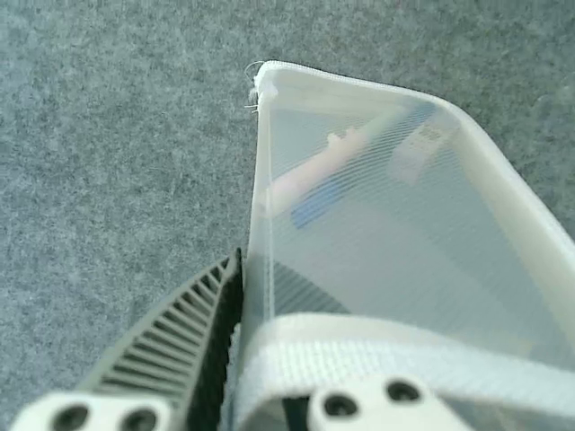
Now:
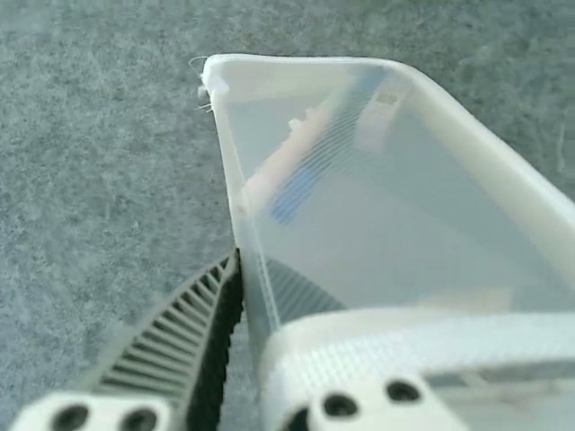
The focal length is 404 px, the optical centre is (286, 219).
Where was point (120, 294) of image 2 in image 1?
[172, 272]
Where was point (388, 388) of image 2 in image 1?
on the gripper
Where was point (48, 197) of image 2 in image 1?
[116, 164]
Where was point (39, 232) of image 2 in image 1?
[102, 196]
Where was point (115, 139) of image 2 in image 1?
[190, 118]
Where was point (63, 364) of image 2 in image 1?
[105, 330]
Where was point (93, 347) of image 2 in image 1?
[137, 317]
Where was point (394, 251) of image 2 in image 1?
[463, 274]
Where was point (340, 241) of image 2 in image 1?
[413, 256]
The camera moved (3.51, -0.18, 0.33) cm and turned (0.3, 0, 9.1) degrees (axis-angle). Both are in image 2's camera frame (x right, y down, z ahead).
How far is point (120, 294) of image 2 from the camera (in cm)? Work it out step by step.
Same point in image 1: (172, 272)
Lens distortion: small
With the camera's turn undone = (172, 272) rotated by (-0.3, 0, -9.1) degrees = (182, 292)
Shift in x = 182 − 120 = 62 px
Pixels from centre = 182 − 286 = -104 px
Depth = (focal length × move right − pixels from centre × move ahead) ÷ shift = (404 × 3.51 − (-104) × 0.33) ÷ 62 = (1418.04 − (-34.32)) ÷ 62 = 1452.36 ÷ 62 = 23.4 cm
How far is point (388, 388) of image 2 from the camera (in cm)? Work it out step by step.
Same point in image 1: it moves with the camera, so can't triangulate
Depth by eye ≈ 6.2 cm
